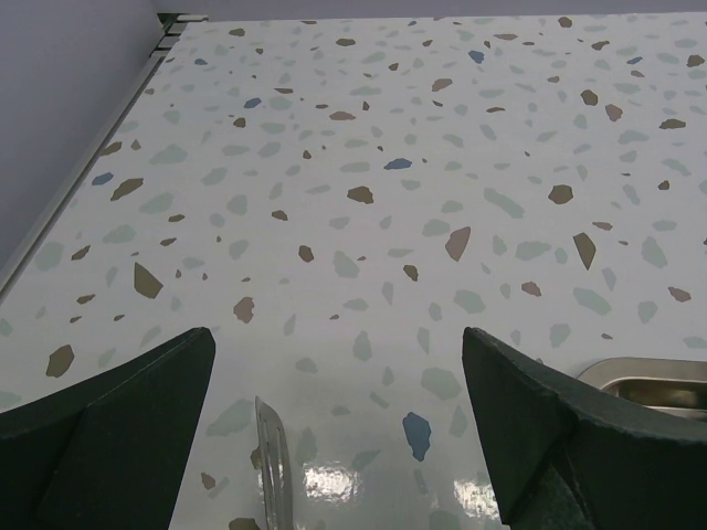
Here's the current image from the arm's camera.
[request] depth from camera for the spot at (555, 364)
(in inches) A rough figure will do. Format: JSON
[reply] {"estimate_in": 8}
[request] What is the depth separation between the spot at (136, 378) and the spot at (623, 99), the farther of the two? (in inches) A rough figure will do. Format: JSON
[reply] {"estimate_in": 9}
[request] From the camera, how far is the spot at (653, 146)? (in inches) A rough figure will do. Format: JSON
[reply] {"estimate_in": 12}
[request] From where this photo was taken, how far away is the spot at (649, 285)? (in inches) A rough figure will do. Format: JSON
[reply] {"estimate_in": 9}
